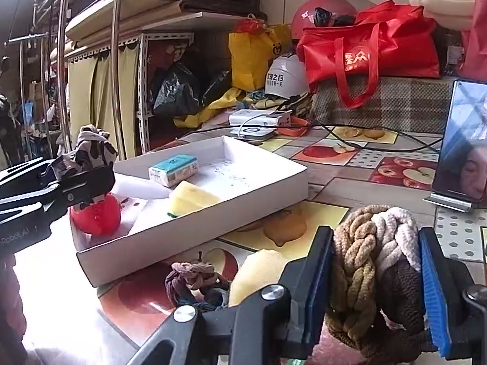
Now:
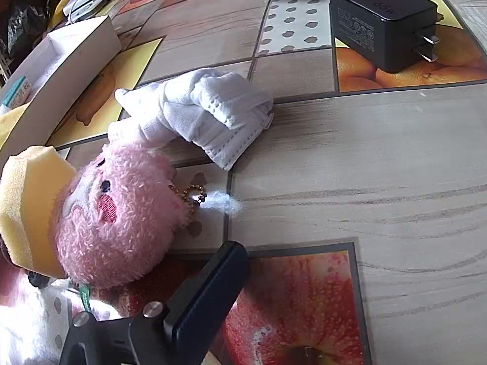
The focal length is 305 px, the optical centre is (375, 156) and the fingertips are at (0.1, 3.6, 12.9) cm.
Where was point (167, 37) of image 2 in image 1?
[351, 209]
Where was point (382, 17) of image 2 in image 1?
out of view
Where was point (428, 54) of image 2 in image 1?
out of view
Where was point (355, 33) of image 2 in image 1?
out of view
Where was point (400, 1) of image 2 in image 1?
out of view
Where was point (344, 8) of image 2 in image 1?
out of view
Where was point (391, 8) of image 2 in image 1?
out of view
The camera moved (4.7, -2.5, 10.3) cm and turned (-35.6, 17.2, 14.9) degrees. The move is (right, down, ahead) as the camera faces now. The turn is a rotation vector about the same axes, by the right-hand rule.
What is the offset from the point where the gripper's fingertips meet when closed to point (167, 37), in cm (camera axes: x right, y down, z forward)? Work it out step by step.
Match in image 1: (351, 209)
Lens distortion: too large to triangulate
Estimated depth ≈ 21.7 cm
Right of the camera ≈ -19.3 cm
Down from the camera ≈ -11.0 cm
Offset = (right, down, depth) - fingertips = (-19.3, -11.0, 21.7) - (0.1, 3.6, 12.9) = (-19.4, -14.6, 8.8) cm
Would closing now pinch that exact spot? no
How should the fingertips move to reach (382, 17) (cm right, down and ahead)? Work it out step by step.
Match in image 1: out of view, so can't triangulate
Estimated depth ≈ 15.0 cm
Right of the camera ≈ 0.4 cm
Down from the camera ≈ -7.4 cm
Offset = (right, down, depth) - fingertips = (0.4, -7.4, 15.0) - (0.1, 3.6, 12.9) = (0.3, -11.0, 2.1) cm
Would closing now pinch that exact spot? no
